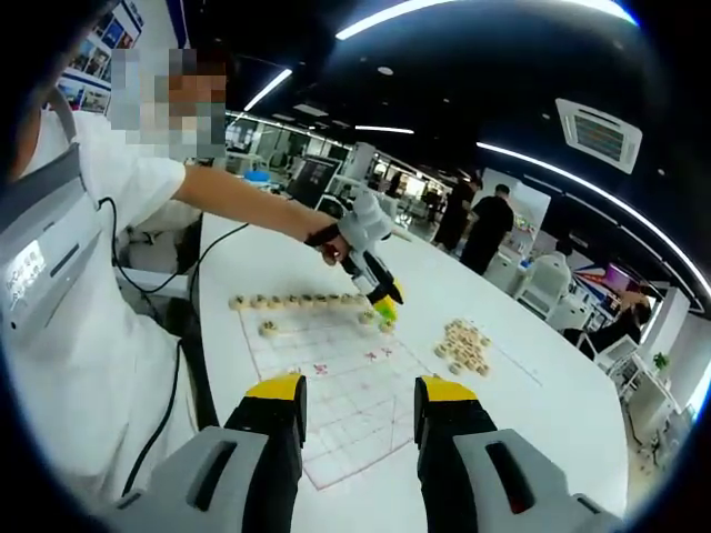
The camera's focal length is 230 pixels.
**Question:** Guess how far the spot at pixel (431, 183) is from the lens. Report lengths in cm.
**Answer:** 471.8 centimeters

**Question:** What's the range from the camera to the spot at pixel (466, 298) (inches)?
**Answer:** 28.6 inches

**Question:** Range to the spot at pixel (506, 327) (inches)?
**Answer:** 24.4 inches

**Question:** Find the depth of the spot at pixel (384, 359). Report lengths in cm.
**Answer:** 34.6 centimeters

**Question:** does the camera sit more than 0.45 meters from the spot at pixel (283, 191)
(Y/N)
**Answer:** Y

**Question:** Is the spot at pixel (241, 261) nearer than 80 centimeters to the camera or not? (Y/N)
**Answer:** Y

